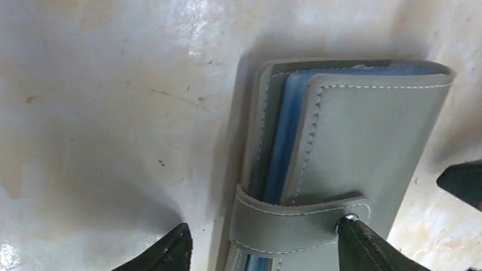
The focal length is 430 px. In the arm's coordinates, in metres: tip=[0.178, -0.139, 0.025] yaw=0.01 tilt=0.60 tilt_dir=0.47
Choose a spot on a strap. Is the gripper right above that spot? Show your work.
Strap: at (277, 231)
Spot straight below the gripper: (270, 231)
Error right in the picture ≈ -0.002 m
Error up in the picture ≈ 0.007 m
Picture right, in the arm's axes = (cos(yaw), sin(yaw)) = (cos(0.01), sin(0.01)) = (1.000, 0.010)
Picture up, in the arm's axes = (-sin(yaw), cos(yaw)) = (-0.010, 1.000)
Move = error right × picture right + error up × picture up = -0.002 × (1.000, 0.010) + 0.007 × (-0.010, 1.000) = (-0.002, 0.007) m
Target = tip + move = (0.178, -0.139) + (-0.002, 0.007) = (0.176, -0.132) m
Length of the move = √((-0.002)² + 0.007²) = 0.007 m
Lined up (within 0.02 m)? 0.007 < 0.02, so yes
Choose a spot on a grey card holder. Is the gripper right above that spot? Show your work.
Grey card holder: at (368, 115)
Spot straight below the gripper: (270, 231)
Error right in the picture ≈ 0.031 m
Error up in the picture ≈ 0.039 m
Picture right, in the arm's axes = (cos(yaw), sin(yaw)) = (cos(0.01), sin(0.01)) = (1.000, 0.010)
Picture up, in the arm's axes = (-sin(yaw), cos(yaw)) = (-0.010, 1.000)
Move = error right × picture right + error up × picture up = 0.031 × (1.000, 0.010) + 0.039 × (-0.010, 1.000) = (0.031, 0.039) m
Target = tip + move = (0.178, -0.139) + (0.031, 0.039) = (0.209, -0.100) m
Length of the move = √(0.031² + 0.039²) = 0.050 m
Lined up (within 0.02 m)? 0.050 ≥ 0.02, so no
